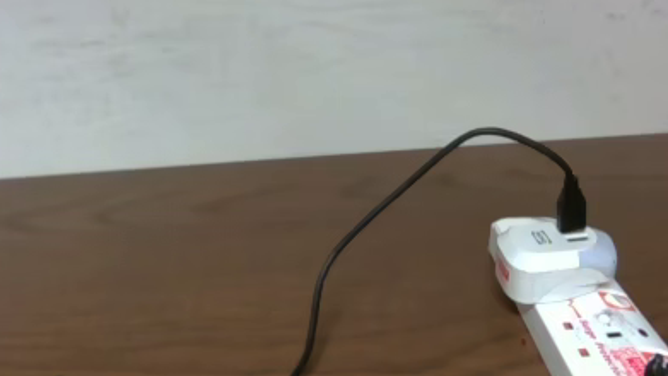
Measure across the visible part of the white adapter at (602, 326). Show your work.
Physical size ≈ 6.4 cm
Endpoints: (543, 358), (637, 308)
Apparent size = √((637 - 543)² + (358 - 308)²) = 106 px
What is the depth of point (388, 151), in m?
0.621
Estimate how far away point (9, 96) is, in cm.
57.2
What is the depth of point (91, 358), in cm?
35.9
